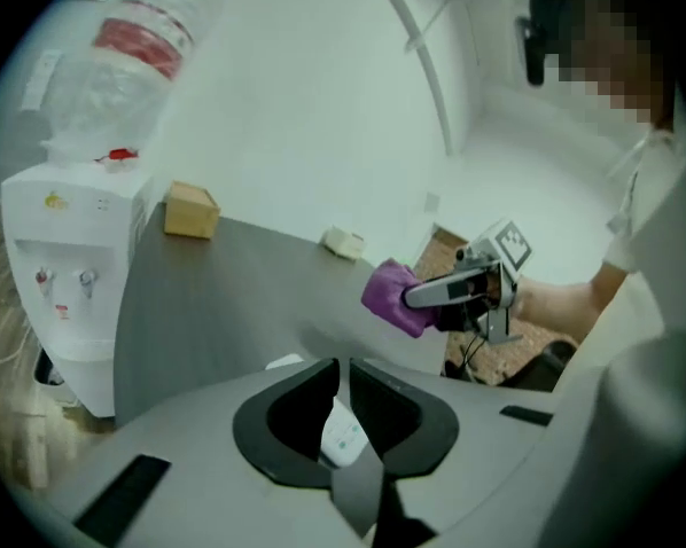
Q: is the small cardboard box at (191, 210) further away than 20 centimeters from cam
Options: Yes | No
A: Yes
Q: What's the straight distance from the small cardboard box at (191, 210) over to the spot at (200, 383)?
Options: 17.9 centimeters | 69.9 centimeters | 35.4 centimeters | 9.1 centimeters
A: 35.4 centimeters
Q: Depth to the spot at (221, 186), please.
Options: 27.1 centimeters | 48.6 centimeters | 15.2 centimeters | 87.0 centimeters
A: 48.6 centimeters
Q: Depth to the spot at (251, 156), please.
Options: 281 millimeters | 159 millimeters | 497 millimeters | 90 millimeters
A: 497 millimeters
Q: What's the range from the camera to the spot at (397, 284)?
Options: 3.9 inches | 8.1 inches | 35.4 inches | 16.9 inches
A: 8.1 inches
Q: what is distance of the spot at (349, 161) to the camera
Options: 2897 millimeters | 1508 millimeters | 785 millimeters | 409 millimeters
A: 785 millimeters
